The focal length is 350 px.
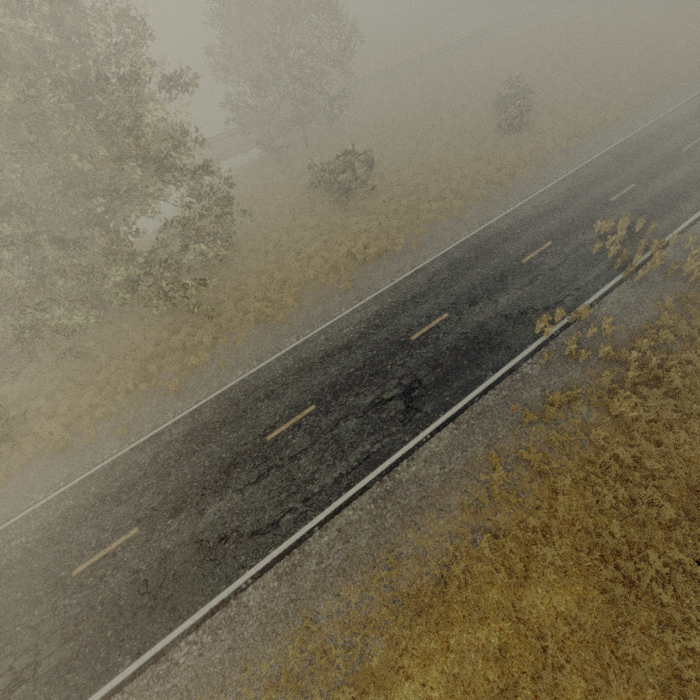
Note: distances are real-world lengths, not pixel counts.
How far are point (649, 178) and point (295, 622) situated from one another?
27895mm

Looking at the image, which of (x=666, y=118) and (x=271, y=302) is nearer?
(x=271, y=302)

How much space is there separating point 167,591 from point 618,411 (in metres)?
15.9

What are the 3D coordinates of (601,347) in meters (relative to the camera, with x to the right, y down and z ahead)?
(10.10, -0.11, 14.08)

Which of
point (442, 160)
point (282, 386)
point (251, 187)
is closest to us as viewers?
point (282, 386)

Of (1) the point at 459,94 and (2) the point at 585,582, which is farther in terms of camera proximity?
(1) the point at 459,94

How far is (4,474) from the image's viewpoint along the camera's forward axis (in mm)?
14648

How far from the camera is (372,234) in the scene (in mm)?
21250

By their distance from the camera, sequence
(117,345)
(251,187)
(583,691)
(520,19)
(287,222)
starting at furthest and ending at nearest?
(520,19) → (251,187) → (287,222) → (117,345) → (583,691)

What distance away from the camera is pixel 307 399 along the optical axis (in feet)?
47.3

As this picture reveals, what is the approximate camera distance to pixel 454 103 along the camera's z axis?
32.2 metres

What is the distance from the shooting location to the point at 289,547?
11141 mm

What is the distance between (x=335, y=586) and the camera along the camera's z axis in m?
10.4

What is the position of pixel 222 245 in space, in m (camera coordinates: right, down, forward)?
(-7.29, -5.97, 20.02)

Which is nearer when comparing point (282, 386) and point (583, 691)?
point (583, 691)

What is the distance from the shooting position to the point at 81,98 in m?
12.0

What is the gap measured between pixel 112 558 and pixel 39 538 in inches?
130

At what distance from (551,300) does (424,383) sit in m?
7.26

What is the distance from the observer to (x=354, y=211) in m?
23.9

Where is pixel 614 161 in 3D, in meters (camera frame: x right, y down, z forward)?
(16.76, -11.97, 22.20)

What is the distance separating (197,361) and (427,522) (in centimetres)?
1269

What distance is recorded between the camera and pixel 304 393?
577 inches
